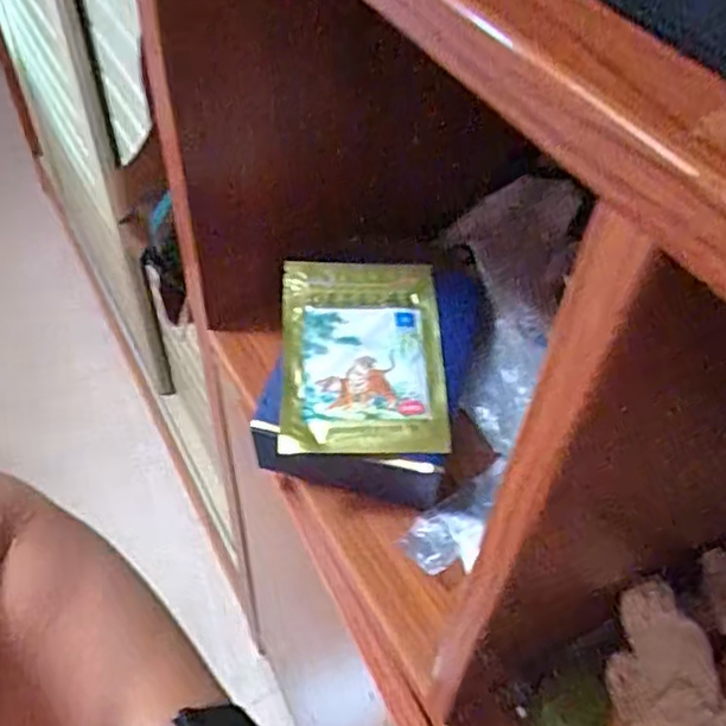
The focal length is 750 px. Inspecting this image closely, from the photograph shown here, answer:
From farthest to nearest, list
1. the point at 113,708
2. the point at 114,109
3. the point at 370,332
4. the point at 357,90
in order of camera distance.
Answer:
the point at 114,109, the point at 357,90, the point at 370,332, the point at 113,708

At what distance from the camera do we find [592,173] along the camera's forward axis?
174mm

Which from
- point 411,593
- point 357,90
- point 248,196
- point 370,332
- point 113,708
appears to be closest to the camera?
point 113,708

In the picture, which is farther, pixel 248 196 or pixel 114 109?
pixel 114 109

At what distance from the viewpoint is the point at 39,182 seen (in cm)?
217.5

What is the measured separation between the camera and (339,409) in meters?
0.522

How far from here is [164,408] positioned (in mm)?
1535

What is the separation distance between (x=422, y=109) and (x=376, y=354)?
9.26 inches

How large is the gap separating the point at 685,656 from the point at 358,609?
204 millimetres

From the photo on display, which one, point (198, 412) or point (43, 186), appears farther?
point (43, 186)

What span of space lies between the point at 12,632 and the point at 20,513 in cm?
4.1

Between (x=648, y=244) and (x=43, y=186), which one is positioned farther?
(x=43, y=186)

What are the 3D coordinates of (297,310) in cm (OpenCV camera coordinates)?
(-5.0, -4.0, 56.2)

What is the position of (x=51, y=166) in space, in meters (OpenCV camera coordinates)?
(-0.868, -0.547, 2.081)

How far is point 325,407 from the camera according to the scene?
524mm

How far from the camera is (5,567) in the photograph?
25.4 centimetres

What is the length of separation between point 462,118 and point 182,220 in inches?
11.56

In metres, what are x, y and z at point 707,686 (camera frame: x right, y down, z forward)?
(0.199, 0.187, 0.432)

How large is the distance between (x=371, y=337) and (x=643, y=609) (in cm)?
25.7

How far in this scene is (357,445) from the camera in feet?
1.657

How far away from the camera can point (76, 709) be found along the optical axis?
25.6 cm

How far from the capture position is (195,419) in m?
1.456

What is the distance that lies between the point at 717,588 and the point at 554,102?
1.378 ft
